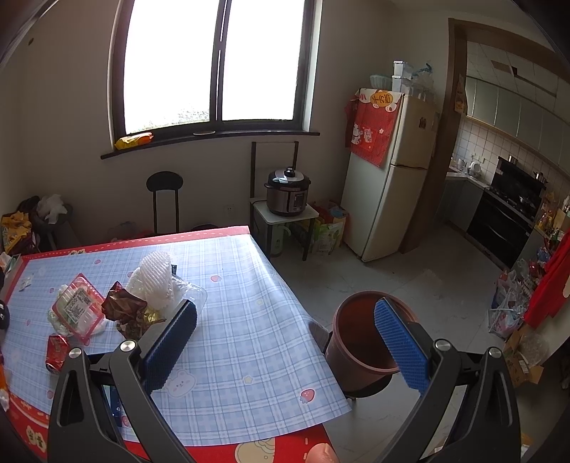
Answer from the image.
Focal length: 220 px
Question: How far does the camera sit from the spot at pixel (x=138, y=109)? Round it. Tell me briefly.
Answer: In this image, the depth of the spot at pixel (x=138, y=109) is roughly 41 inches.

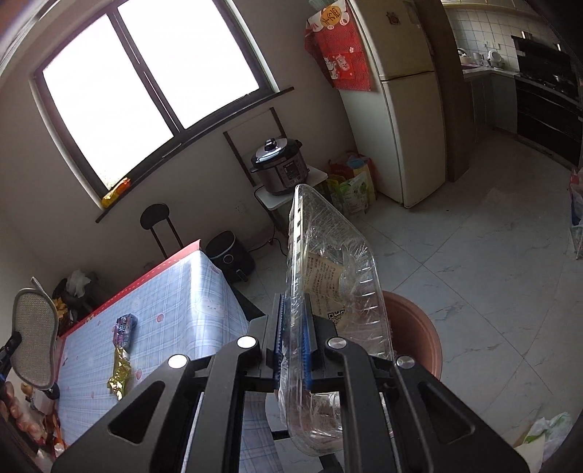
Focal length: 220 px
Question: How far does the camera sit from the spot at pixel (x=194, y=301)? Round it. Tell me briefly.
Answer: In this image, the depth of the spot at pixel (x=194, y=301) is roughly 17 inches.

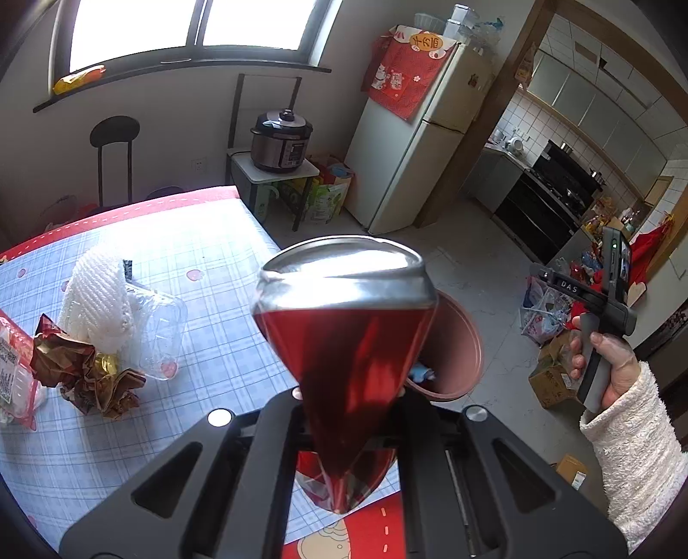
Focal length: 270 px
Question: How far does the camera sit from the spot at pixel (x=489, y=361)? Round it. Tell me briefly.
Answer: In this image, the depth of the spot at pixel (x=489, y=361) is roughly 56 inches.

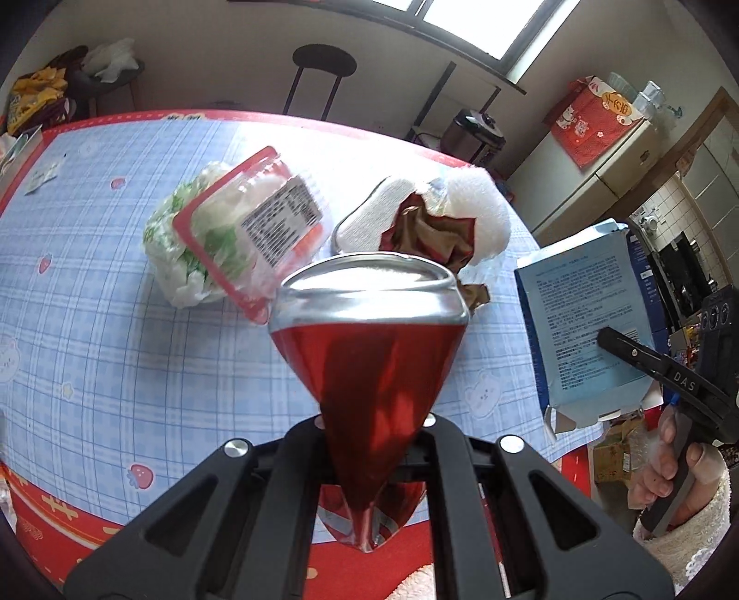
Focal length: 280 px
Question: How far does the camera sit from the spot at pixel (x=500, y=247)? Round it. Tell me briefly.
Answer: In this image, the depth of the spot at pixel (x=500, y=247) is roughly 12 inches.

